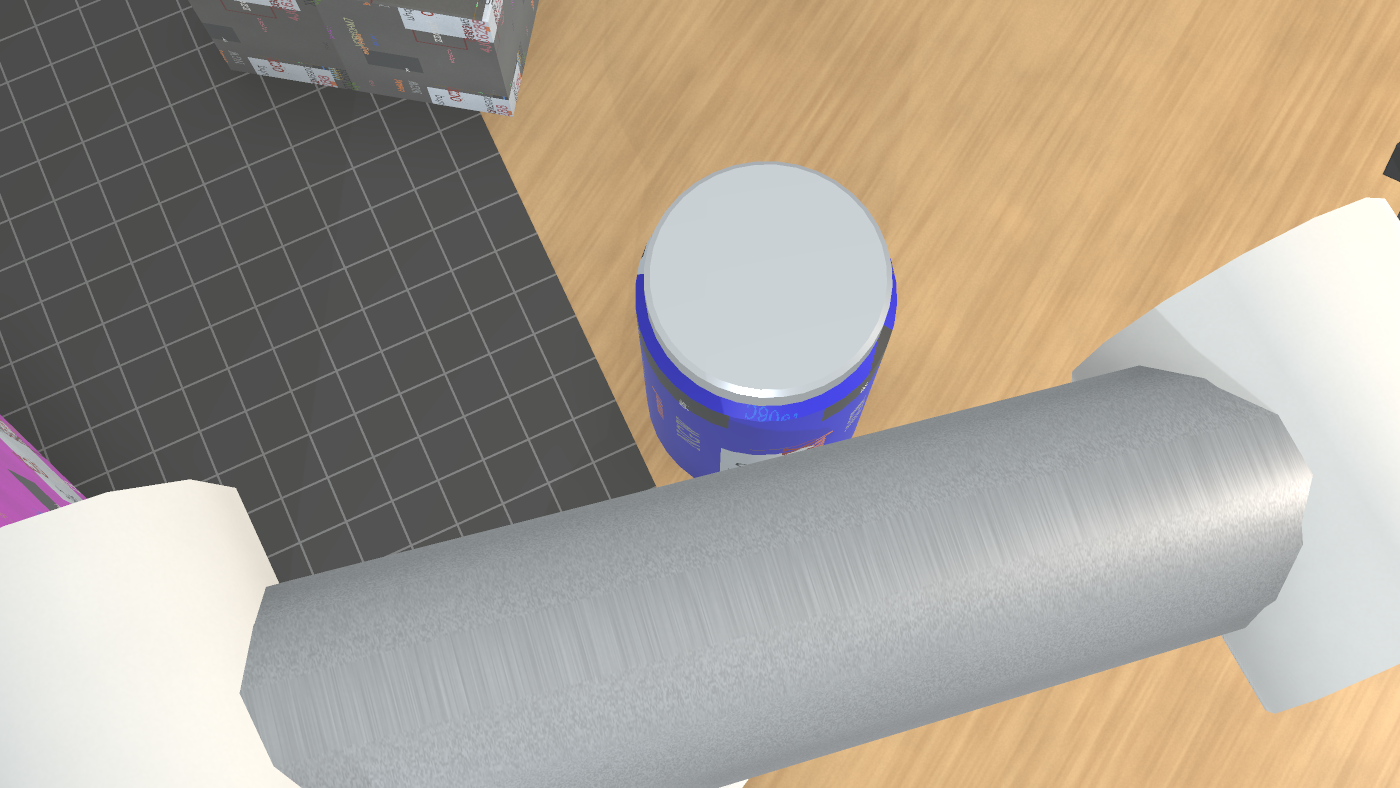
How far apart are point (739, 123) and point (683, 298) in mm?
201

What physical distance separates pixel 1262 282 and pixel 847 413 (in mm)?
271

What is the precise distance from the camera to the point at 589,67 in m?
0.734

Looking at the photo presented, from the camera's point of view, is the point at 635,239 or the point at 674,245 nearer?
the point at 674,245

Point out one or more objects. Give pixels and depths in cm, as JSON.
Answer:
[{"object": "jar", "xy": [761, 315], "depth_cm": 54.5}]

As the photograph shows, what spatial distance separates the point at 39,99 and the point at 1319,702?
1.933 feet

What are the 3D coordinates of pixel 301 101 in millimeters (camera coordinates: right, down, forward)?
(-172, -126, 730)

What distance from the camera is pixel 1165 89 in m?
0.732

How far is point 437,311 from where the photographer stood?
706mm

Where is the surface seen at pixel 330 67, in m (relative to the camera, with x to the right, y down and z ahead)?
(-0.156, -0.137, 0.711)

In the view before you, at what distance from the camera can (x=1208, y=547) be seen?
12.66 inches

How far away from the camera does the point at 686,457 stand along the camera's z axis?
656 mm

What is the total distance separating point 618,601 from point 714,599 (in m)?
0.017

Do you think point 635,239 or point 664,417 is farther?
point 635,239

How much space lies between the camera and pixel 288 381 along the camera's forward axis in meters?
0.698

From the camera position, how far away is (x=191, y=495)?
0.293 m

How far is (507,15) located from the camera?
0.677 m

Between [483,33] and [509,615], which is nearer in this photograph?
[509,615]
